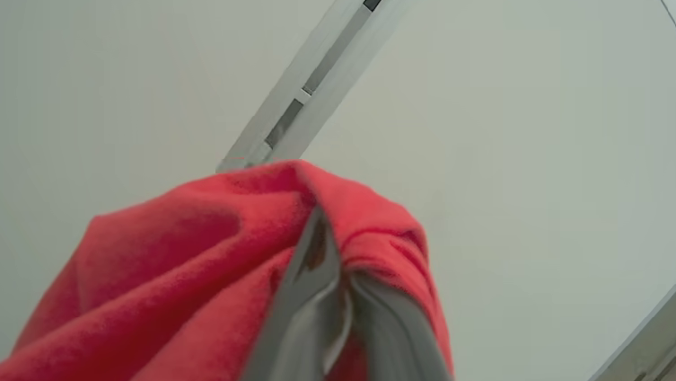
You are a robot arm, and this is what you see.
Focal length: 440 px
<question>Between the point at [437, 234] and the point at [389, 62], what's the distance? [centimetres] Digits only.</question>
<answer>30</answer>
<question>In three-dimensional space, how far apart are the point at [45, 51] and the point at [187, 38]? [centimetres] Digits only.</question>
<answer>15</answer>
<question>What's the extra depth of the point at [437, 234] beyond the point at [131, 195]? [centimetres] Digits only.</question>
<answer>17</answer>
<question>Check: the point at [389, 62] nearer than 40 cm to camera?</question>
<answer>no</answer>
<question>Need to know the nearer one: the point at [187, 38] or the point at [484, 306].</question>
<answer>point at [187, 38]</answer>
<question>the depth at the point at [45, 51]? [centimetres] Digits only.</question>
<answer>47</answer>
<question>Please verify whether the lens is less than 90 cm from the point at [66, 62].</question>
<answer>yes</answer>
